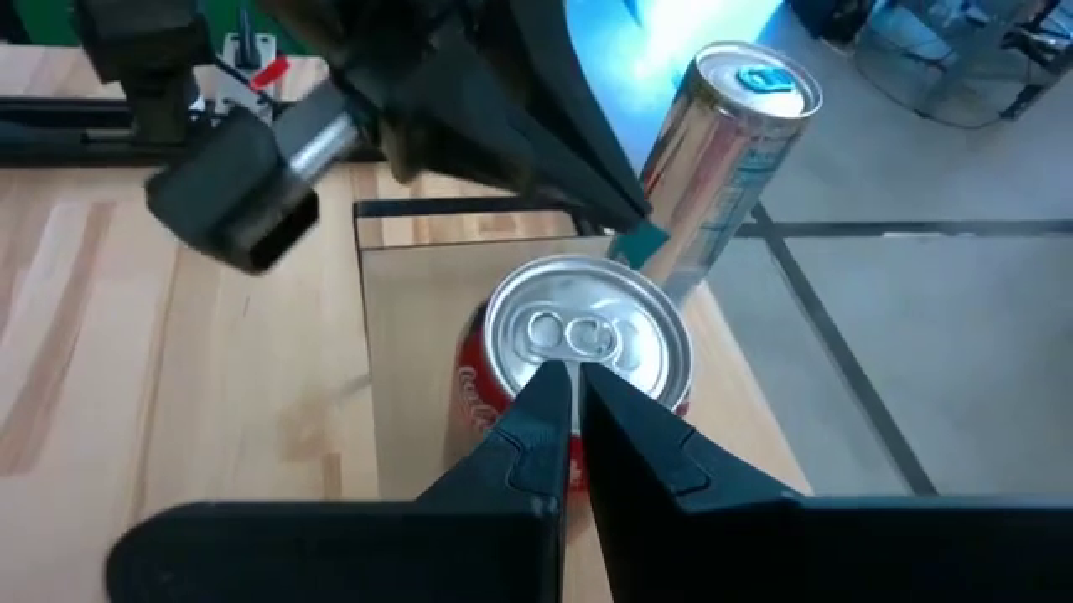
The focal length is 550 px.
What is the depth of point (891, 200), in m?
2.175
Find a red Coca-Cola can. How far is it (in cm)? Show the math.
Position in the image: (575, 310)
Opposite edges: (456, 360), (683, 326)
Size in the image = √((683 − 456)² + (360 − 326)²) = 230 px
Real size ≈ 6.1 cm
Depth = focal length × real size ÷ size in the image = 550 × 6.1 ÷ 230 = 14.6 cm
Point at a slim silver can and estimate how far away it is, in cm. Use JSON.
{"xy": [746, 99], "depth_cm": 20.4}
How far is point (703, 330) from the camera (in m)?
0.305
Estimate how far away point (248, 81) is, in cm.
53.2
